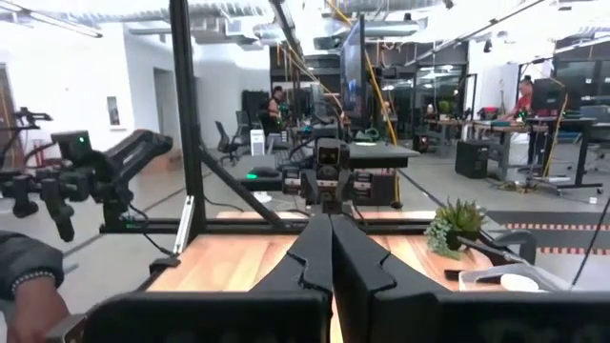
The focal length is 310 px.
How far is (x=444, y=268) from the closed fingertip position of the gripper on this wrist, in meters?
0.64

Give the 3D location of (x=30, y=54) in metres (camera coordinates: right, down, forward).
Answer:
(-4.309, -1.878, 4.837)

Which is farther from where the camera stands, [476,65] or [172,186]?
[476,65]

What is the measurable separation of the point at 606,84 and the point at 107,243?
6700mm

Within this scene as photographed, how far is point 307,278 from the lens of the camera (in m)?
0.06

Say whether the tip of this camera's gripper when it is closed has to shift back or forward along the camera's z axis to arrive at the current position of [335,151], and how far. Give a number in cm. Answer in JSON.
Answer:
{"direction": "forward", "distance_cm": 51.7}

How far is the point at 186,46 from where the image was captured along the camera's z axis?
2.423ft

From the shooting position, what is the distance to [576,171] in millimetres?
4394

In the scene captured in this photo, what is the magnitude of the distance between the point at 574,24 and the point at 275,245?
21.348 ft

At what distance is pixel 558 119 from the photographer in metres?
3.92

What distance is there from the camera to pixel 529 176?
4483 millimetres

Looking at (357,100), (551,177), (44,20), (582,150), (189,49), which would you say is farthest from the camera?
(44,20)

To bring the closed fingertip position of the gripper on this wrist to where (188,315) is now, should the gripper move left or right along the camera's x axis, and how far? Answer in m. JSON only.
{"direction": "left", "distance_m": 0.024}

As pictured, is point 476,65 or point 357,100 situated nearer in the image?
point 357,100

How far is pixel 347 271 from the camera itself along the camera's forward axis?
3.12 inches

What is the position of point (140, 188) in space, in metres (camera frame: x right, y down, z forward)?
(-2.626, 0.244, 4.966)

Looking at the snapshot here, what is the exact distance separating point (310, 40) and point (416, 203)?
349.2 centimetres

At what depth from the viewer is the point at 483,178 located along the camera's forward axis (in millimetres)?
5039

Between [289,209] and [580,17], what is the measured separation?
6.31 metres

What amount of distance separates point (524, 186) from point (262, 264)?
5.03 m

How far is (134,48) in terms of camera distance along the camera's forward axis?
5.70 meters

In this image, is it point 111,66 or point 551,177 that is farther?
point 111,66

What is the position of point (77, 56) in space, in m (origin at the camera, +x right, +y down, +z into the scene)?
(-3.915, -2.027, 5.301)

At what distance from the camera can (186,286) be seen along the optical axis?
1.975 ft

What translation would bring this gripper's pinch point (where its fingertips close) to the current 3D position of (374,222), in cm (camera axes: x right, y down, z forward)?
(19.1, 12.1, 76.0)

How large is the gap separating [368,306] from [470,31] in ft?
21.85

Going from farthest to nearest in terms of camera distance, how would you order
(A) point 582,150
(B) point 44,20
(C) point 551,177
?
(B) point 44,20 → (C) point 551,177 → (A) point 582,150
